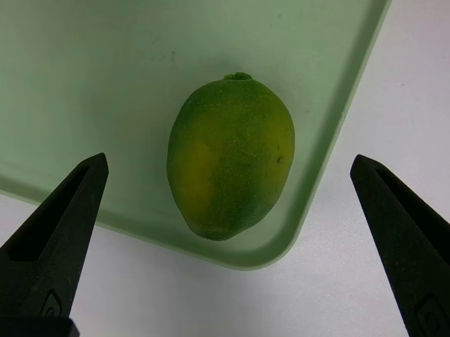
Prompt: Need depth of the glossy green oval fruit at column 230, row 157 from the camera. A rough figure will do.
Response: 0.14m.

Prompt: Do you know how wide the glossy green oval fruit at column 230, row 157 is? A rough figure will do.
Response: 0.07m.

